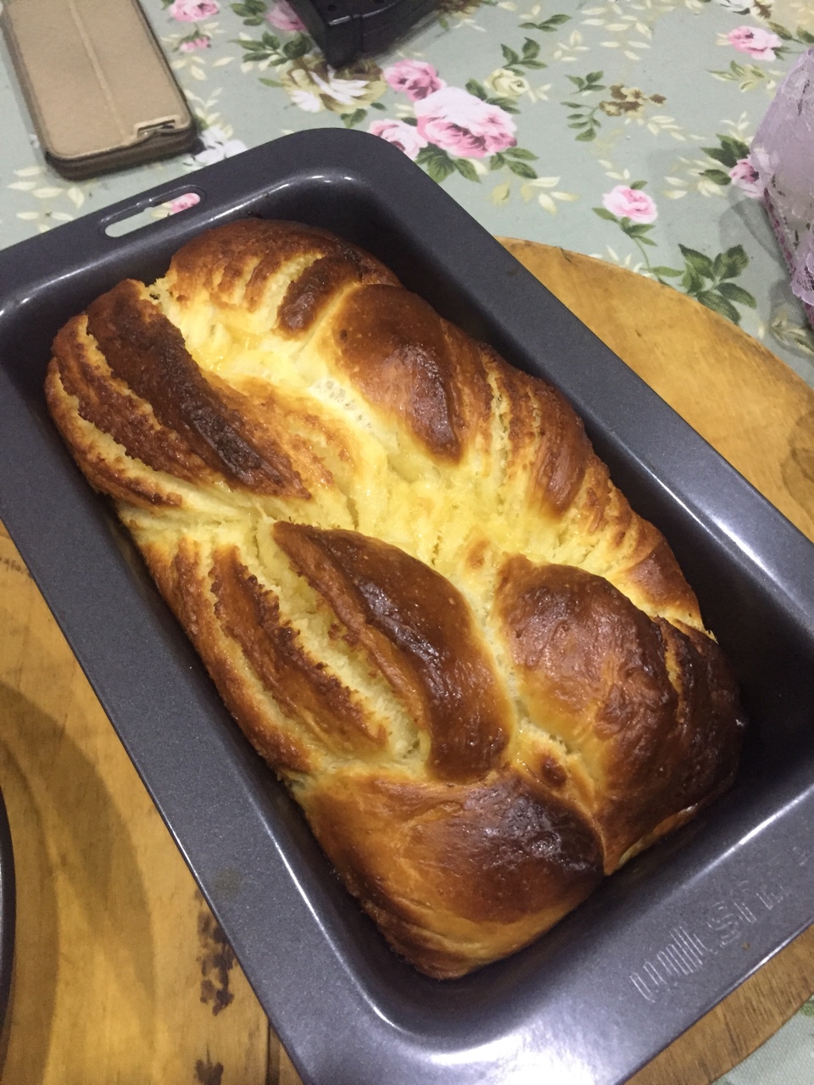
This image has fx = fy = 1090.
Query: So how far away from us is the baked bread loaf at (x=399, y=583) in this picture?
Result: It's 26.8 centimetres away.
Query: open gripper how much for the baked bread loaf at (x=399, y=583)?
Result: I'd estimate 11.4 centimetres.
